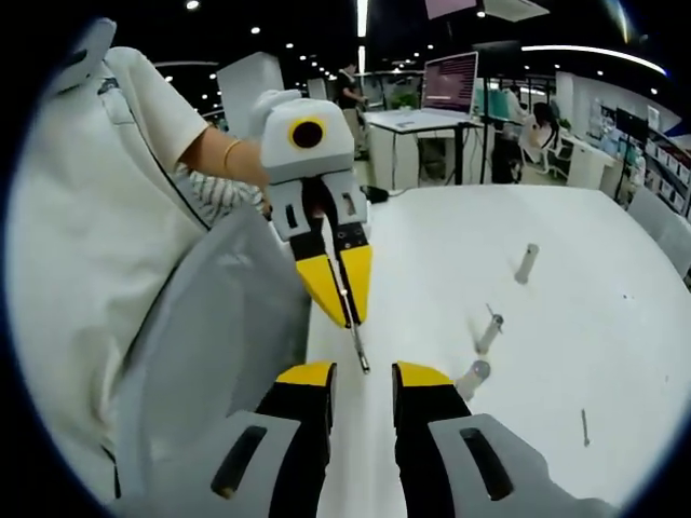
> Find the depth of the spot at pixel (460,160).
796 mm, roughly.
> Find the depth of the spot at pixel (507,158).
1749 mm, roughly.
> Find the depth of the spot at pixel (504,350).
222 mm, roughly.
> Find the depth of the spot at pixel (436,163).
2282 mm, roughly.
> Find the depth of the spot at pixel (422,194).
551 mm, roughly.
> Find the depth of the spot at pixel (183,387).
154 mm, roughly.
